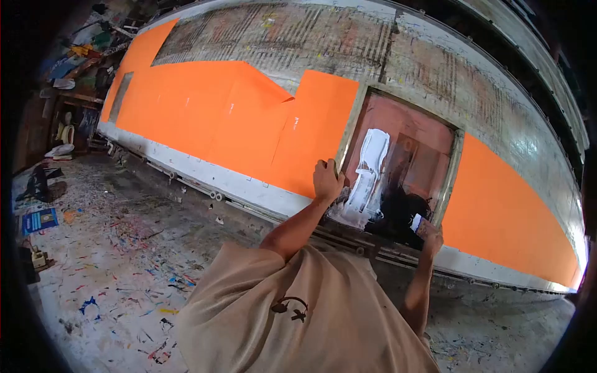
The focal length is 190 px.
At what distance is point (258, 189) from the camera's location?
70.4 centimetres

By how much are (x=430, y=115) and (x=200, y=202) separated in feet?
5.667

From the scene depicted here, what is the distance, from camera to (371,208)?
25.80 inches

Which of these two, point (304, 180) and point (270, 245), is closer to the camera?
point (270, 245)

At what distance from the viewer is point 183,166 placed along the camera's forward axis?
744 mm

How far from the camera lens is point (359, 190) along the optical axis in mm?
658

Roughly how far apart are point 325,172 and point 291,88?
36.0cm

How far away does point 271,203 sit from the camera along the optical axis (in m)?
0.690

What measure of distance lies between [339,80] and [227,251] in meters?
0.680

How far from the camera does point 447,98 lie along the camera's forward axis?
556mm

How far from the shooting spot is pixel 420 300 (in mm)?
375

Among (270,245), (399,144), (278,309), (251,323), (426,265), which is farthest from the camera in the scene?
(399,144)

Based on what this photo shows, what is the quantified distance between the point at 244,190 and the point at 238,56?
62.0 cm

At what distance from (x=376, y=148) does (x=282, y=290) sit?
0.562 meters

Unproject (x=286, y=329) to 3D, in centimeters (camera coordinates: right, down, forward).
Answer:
(-2.0, 15.2, 17.0)

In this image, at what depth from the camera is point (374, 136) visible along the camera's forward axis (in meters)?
0.625

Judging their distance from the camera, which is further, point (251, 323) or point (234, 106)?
point (234, 106)

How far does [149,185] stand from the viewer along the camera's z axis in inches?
57.67

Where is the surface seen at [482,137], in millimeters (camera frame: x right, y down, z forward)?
(787, -241, 542)

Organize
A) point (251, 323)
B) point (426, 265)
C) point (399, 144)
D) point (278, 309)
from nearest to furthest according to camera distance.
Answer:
1. point (251, 323)
2. point (278, 309)
3. point (426, 265)
4. point (399, 144)

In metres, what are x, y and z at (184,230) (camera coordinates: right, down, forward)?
(-0.852, 0.274, 1.134)

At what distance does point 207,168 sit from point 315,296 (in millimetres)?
692

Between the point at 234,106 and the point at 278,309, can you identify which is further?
the point at 234,106
